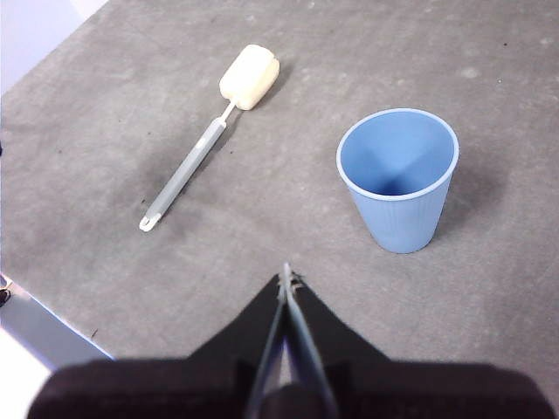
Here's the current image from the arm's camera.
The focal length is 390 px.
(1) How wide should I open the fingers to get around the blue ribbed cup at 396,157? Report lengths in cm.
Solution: 7.8
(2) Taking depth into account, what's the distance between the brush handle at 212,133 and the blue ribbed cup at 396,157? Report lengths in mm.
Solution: 256
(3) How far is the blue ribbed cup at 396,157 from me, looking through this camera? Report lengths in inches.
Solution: 12.8
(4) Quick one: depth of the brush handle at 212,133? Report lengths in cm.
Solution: 49.6
